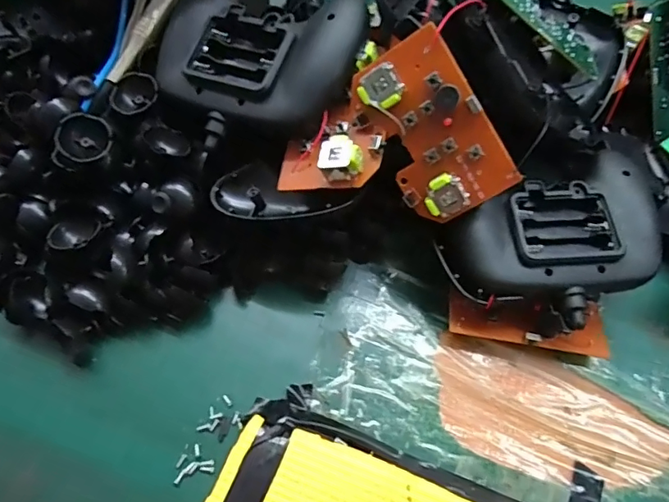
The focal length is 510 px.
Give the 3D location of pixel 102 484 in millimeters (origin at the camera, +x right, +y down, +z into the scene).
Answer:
(-119, 119, 261)

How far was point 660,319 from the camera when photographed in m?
0.32

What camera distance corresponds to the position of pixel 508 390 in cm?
29.6

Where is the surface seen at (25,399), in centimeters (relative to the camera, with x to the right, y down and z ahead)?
(-16.7, 8.0, 27.6)

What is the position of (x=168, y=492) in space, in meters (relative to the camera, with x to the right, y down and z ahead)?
(-0.084, 0.122, 0.257)

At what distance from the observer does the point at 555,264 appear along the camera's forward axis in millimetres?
276

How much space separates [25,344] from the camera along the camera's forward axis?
291 millimetres

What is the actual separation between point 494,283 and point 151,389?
0.20 metres

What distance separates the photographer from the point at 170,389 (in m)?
0.28

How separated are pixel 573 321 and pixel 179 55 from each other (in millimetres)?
267

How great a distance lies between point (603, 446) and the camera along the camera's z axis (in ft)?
0.93

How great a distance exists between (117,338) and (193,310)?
0.04 meters

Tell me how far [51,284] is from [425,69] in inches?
9.07

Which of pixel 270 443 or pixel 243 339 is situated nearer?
pixel 270 443

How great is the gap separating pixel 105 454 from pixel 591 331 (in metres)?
0.28

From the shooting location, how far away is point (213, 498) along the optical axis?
245 millimetres

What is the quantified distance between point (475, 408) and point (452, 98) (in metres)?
0.17

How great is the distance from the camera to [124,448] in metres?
0.27

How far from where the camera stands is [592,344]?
0.973 feet

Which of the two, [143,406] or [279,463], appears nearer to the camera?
[279,463]
